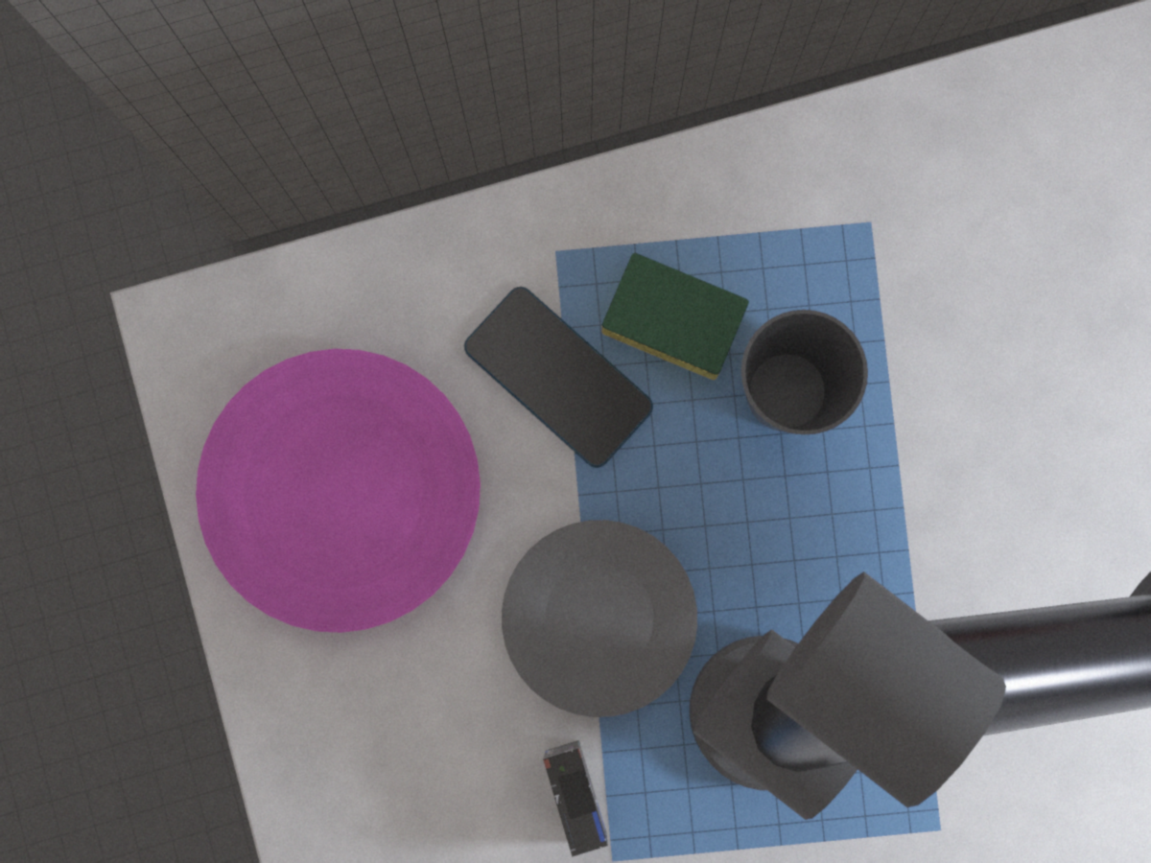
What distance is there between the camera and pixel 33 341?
213.0 centimetres

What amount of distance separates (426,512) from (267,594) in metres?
0.135

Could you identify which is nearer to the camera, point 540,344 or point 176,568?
point 540,344

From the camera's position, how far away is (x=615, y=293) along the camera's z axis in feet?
4.189

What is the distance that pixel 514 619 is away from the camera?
127.1 centimetres

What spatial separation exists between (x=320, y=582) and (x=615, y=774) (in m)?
0.268

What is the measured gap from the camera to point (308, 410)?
129.6 centimetres

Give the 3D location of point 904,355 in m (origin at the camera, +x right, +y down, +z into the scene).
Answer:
(0.256, -0.059, 1.305)

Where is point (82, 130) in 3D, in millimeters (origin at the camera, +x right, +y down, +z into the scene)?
(-636, -388, 2160)

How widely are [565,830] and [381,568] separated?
247 millimetres

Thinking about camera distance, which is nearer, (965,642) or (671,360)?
(965,642)

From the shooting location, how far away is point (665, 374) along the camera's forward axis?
130.4 centimetres

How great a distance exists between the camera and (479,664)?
1.280 metres

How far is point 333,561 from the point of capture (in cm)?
128.5

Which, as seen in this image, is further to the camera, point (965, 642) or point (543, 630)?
point (543, 630)

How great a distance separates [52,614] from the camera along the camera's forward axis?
6.864ft

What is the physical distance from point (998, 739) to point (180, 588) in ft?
3.801
